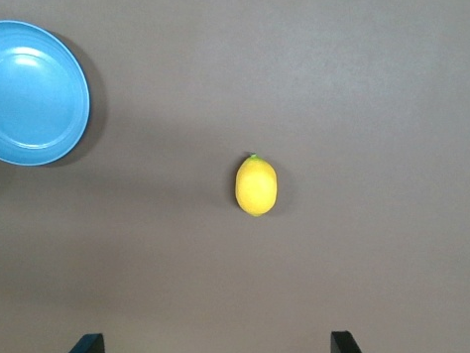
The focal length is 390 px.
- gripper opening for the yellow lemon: 0.059 meters
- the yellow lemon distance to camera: 0.527 meters
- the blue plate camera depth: 0.551 meters
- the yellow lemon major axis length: 0.083 meters
